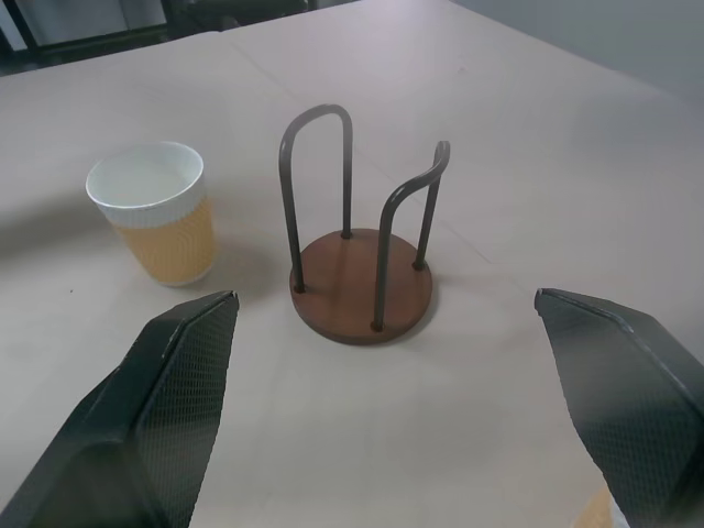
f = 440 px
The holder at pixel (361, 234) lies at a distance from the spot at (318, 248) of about 3.7 cm.
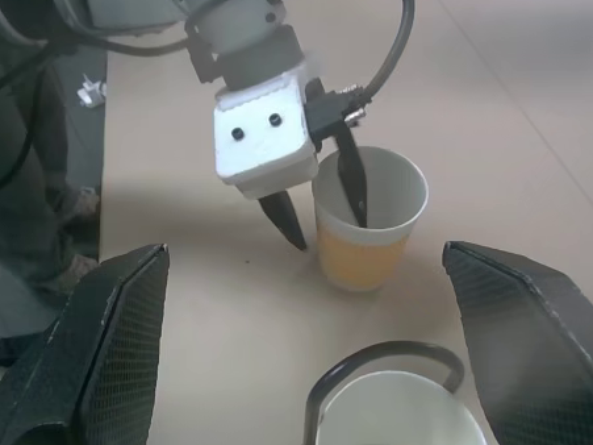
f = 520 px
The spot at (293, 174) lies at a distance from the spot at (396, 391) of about 11.6 cm.
